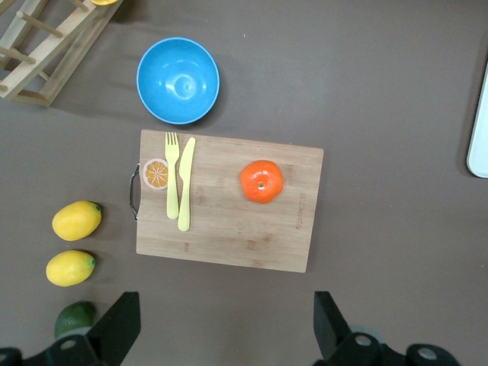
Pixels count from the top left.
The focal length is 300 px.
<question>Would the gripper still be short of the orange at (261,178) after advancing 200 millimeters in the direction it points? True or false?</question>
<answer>True</answer>
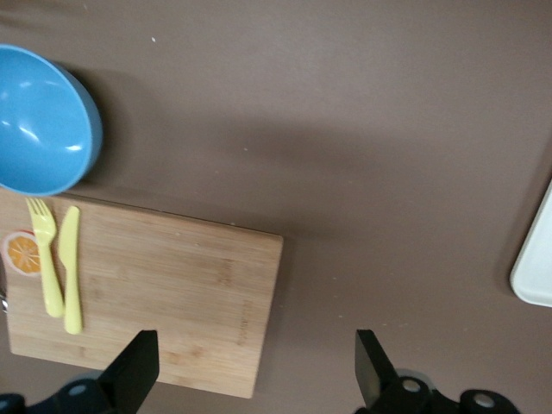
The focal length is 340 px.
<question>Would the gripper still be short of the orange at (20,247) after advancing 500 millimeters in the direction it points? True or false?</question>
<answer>False</answer>
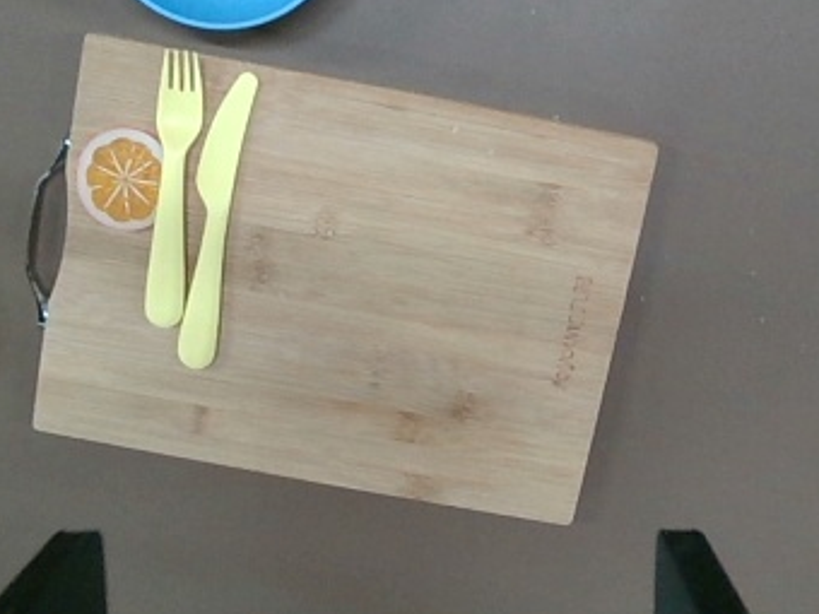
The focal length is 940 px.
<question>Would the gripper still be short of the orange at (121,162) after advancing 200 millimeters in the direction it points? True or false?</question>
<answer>True</answer>
